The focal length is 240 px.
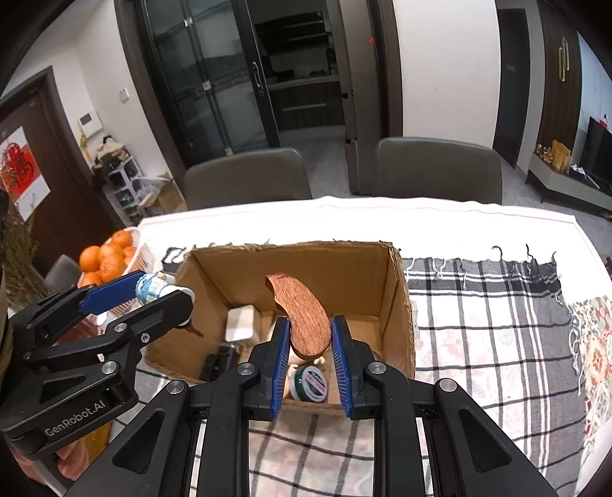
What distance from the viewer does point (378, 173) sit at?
20.85 inches

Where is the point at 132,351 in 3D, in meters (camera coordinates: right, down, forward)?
(-0.077, 0.038, 0.075)

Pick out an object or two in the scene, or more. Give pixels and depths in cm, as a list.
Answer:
- green round tin (308, 386): 23.6 cm

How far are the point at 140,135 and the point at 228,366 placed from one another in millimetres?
1793

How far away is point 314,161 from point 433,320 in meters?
2.184

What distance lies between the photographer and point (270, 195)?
572 mm

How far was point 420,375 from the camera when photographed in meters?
0.259

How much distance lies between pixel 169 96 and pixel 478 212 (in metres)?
1.784

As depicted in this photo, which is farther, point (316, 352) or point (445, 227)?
point (445, 227)

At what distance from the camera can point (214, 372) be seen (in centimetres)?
26.5

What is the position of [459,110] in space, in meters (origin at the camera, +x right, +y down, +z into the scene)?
(0.811, -0.826, 0.880)

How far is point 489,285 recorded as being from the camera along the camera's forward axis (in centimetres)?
31.9

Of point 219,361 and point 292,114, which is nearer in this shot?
point 219,361

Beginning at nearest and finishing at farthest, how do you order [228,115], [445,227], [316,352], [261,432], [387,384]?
[387,384] → [316,352] → [261,432] → [445,227] → [228,115]

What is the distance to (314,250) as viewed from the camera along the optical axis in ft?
0.770

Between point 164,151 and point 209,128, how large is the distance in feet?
1.266

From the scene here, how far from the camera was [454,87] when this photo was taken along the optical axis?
785 millimetres

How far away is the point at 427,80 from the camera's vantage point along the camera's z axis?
0.806 meters
